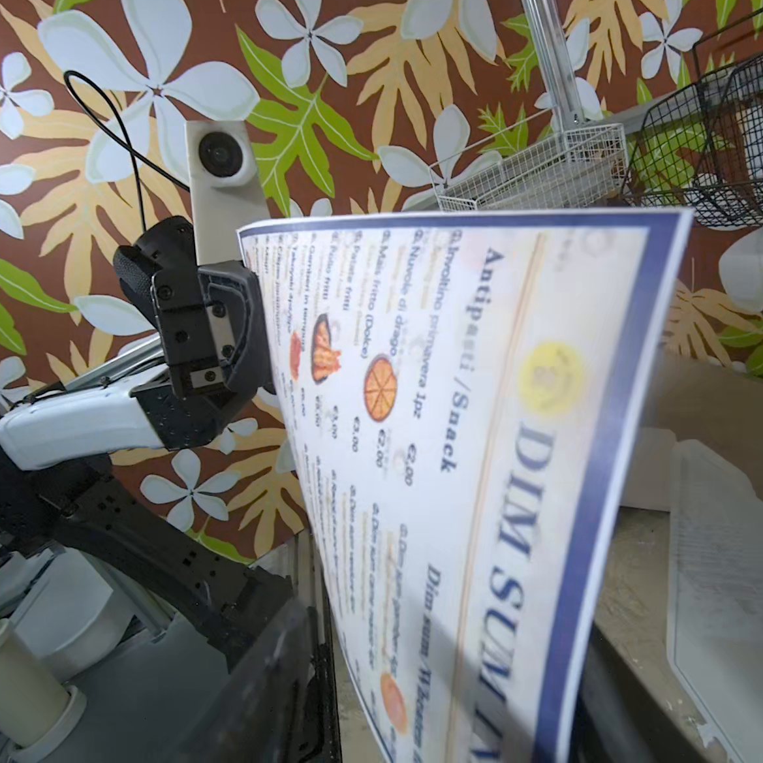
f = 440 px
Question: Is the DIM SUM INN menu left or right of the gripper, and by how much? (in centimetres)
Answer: 0.5 cm to the right.

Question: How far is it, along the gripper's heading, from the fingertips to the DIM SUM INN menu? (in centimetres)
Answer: The DIM SUM INN menu is 0.7 cm ahead.

